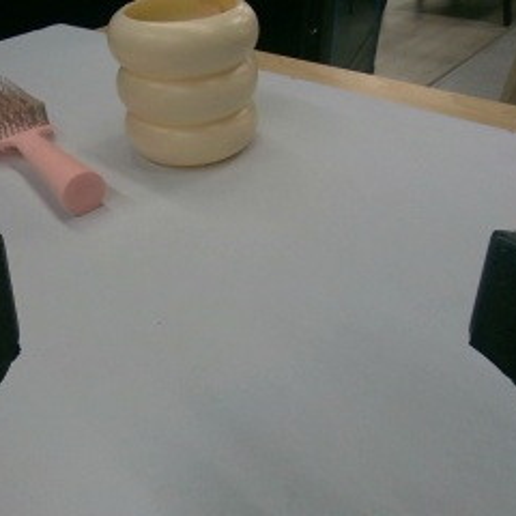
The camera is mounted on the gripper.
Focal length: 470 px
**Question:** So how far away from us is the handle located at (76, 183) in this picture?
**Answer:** 29.1 cm

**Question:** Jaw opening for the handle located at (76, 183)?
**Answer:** 2.2 cm

